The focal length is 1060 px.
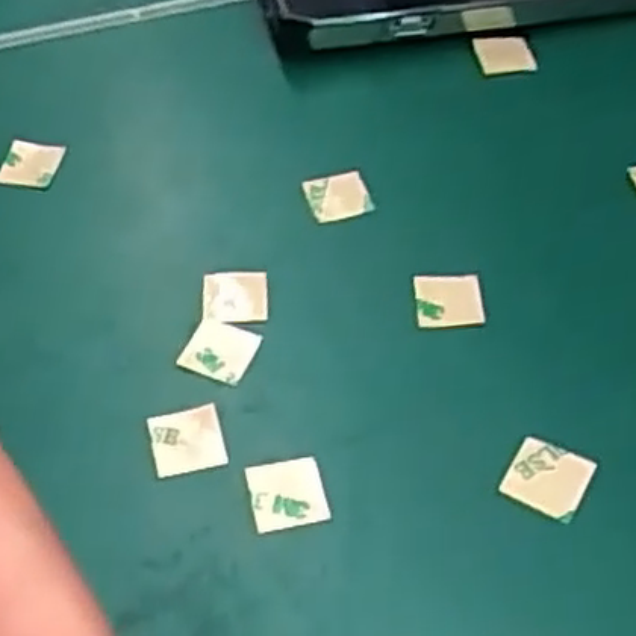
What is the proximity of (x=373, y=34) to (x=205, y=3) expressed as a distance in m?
0.06

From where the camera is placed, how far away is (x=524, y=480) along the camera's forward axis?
0.22 metres

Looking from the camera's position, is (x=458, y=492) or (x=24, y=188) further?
(x=24, y=188)

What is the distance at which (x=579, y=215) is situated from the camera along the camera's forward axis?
0.881ft

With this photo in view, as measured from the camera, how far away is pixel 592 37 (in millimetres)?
314

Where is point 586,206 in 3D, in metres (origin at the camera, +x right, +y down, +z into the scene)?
(0.068, -0.028, 0.271)

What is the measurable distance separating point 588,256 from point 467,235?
0.097 feet

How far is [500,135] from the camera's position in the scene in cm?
28.1

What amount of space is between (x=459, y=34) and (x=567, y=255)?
0.09 m

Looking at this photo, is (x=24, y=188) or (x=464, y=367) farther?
(x=24, y=188)

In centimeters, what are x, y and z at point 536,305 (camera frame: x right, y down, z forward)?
(5.1, -0.3, 25.1)

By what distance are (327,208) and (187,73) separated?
6.9 cm

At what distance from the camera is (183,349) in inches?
9.46

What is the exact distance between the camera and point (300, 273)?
25.9 centimetres

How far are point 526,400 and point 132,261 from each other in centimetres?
10.1

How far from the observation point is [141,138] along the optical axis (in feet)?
0.95

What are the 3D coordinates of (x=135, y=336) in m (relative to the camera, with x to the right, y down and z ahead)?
(-0.042, 0.004, 0.243)

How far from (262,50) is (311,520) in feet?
0.50

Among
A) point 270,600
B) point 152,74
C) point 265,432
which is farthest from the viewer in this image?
point 152,74

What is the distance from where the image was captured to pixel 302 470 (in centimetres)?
22.2

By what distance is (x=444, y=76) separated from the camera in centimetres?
30.2

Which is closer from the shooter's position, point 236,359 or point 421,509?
point 421,509

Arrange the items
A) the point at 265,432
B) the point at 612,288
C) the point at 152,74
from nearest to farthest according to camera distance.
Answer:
the point at 265,432
the point at 612,288
the point at 152,74
